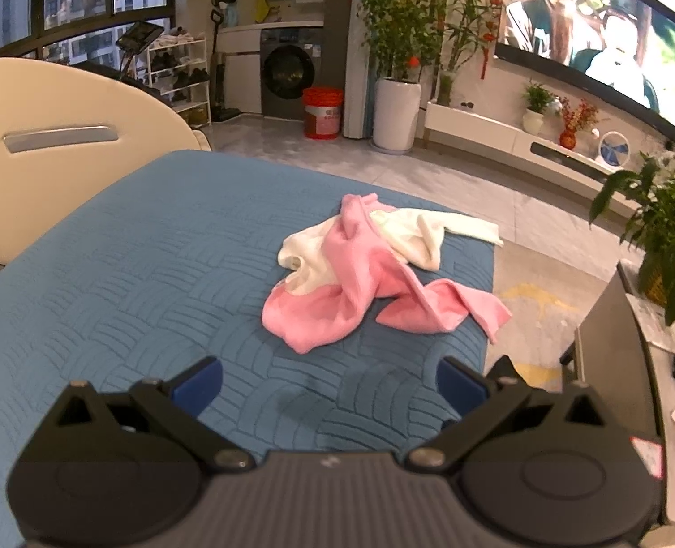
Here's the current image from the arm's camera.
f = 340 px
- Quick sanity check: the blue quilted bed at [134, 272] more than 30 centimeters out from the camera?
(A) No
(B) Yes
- B
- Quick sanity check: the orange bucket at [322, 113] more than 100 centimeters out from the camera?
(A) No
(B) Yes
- B
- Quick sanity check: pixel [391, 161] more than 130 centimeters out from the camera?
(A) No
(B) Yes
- B
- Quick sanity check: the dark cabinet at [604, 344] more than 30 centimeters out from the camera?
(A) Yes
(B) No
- A
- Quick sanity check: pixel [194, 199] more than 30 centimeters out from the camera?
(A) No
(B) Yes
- B
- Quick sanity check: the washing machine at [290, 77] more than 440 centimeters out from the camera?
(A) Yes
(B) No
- B
